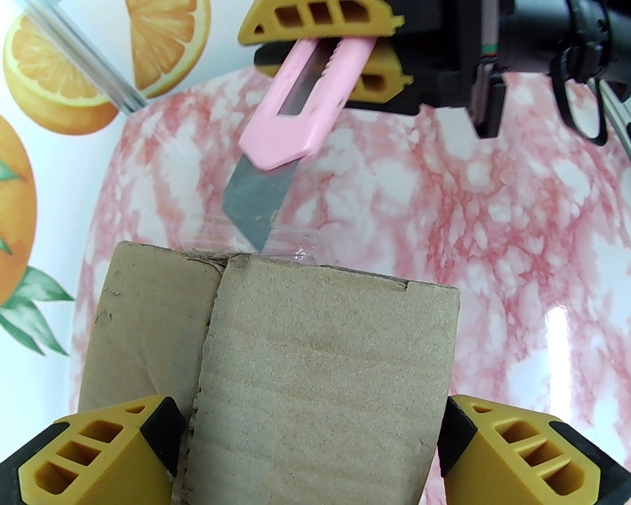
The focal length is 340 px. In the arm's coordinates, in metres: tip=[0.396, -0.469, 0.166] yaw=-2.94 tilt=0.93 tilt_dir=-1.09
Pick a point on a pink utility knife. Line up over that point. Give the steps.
Pink utility knife: pixel (301, 108)
Going straight down, the gripper lands at: (289, 407)
Offset right in the image ≈ 0.015 m
Offset up in the image ≈ 0.081 m
Image right, in the arm's axes = (cos(yaw), sin(yaw)) = (cos(-2.94), sin(-2.94)) = (-0.980, -0.200)
Image up, in the arm's axes = (-sin(yaw), cos(yaw)) = (0.200, -0.980)
Move = offset right × image right + offset up × image up = 0.015 × (-0.980, -0.200) + 0.081 × (0.200, -0.980) = (0.002, -0.082) m
Goal = tip + move = (0.396, -0.469) + (0.002, -0.082) = (0.398, -0.551) m
Length of the move = √(0.002² + (-0.082)²) = 0.082 m
Already lined up (within 0.02 m)? 0.082 ≥ 0.02, so no
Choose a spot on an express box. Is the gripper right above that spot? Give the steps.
Express box: pixel (320, 369)
Going straight down, the gripper lands at: (289, 407)
Offset right in the image ≈ 0.014 m
Offset up in the image ≈ 0.012 m
Image right, in the arm's axes = (cos(yaw), sin(yaw)) = (cos(-2.94), sin(-2.94)) = (-0.980, -0.200)
Image up, in the arm's axes = (-sin(yaw), cos(yaw)) = (0.200, -0.980)
Move = offset right × image right + offset up × image up = 0.014 × (-0.980, -0.200) + 0.012 × (0.200, -0.980) = (-0.011, -0.015) m
Goal = tip + move = (0.396, -0.469) + (-0.011, -0.015) = (0.385, -0.484) m
Length of the move = √((-0.011)² + (-0.015)²) = 0.019 m
Lined up (within 0.02 m)? 0.019 < 0.02, so yes
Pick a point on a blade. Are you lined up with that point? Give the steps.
Blade: pixel (253, 207)
Going straight down, the gripper lands at: (289, 407)
Offset right in the image ≈ 0.002 m
Offset up in the image ≈ 0.050 m
Image right, in the arm's axes = (cos(yaw), sin(yaw)) = (cos(-2.94), sin(-2.94)) = (-0.980, -0.200)
Image up, in the arm's axes = (-sin(yaw), cos(yaw)) = (0.200, -0.980)
Move = offset right × image right + offset up × image up = 0.002 × (-0.980, -0.200) + 0.050 × (0.200, -0.980) = (0.008, -0.049) m
Goal = tip + move = (0.396, -0.469) + (0.008, -0.049) = (0.404, -0.518) m
Length of the move = √(0.008² + (-0.049)²) = 0.050 m
Lined up (within 0.02 m)? 0.050 ≥ 0.02, so no
